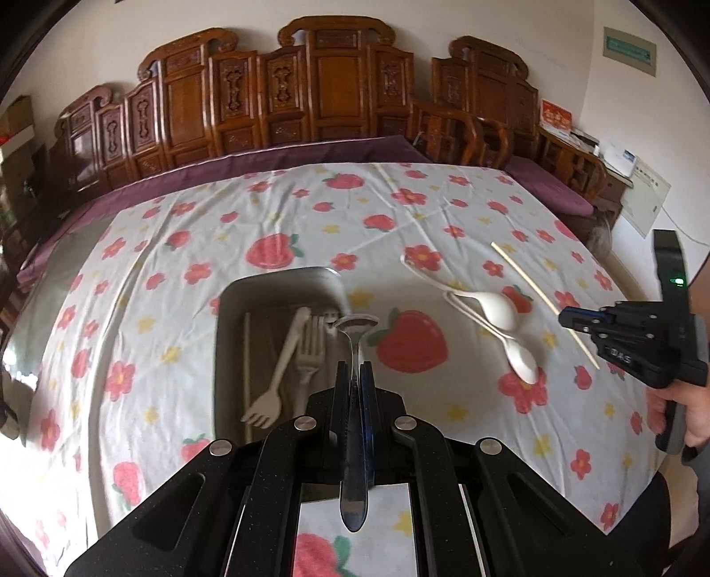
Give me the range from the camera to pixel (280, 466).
Maybe 6.1 centimetres.
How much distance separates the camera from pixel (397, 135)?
Approximately 108.9 centimetres.
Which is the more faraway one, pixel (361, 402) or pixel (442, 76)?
That would be pixel (442, 76).
